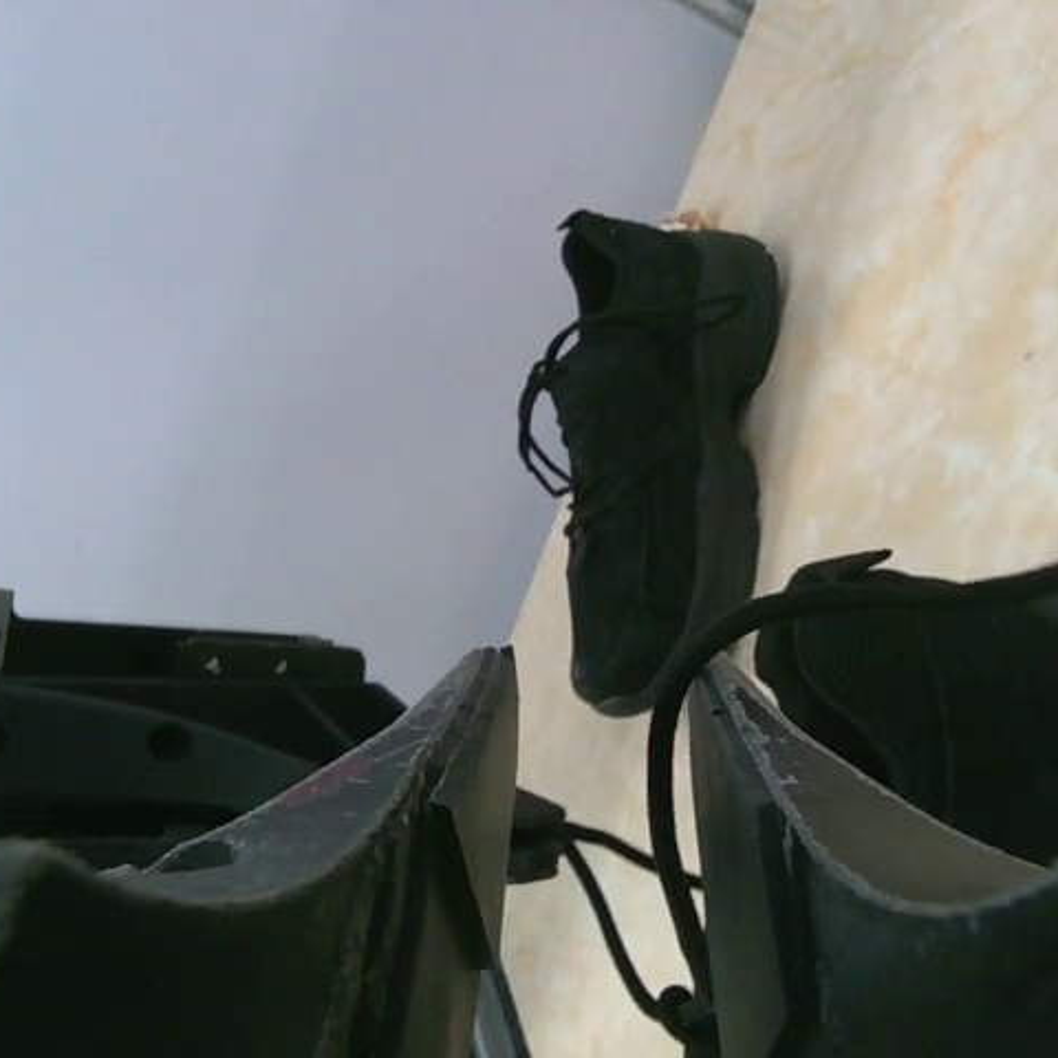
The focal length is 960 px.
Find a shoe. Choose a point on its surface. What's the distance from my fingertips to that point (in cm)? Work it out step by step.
Where the fingertips would meet: at (596, 667), depth ≈ 14.9 cm
Shoe: at (657, 375), depth ≈ 47.9 cm
Forward = object depth - fingertip depth = 47.9 - 14.9 = 33.0 cm
Right of the fingertips ≈ 2.2 cm
Down from the fingertips ≈ -10.1 cm
Total distance = √(forward² + right² + down²) = √(33.0² + 2.2² + (-10.1)²) = 34.6 cm
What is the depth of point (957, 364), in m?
0.37
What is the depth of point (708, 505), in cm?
45.8
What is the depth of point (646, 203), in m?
0.80
